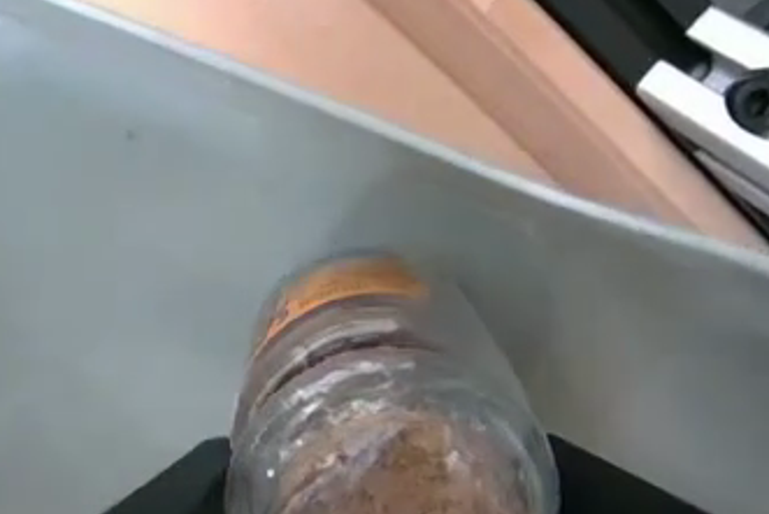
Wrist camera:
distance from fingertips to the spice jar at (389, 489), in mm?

28

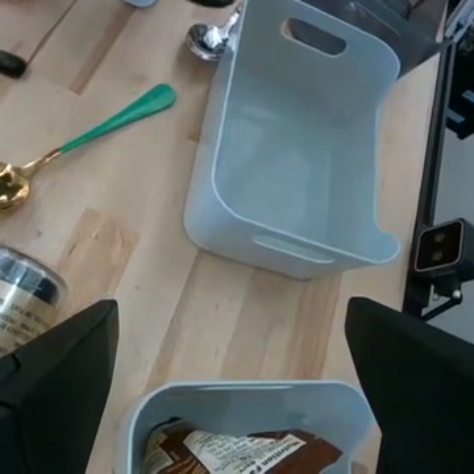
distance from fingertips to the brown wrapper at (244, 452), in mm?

123

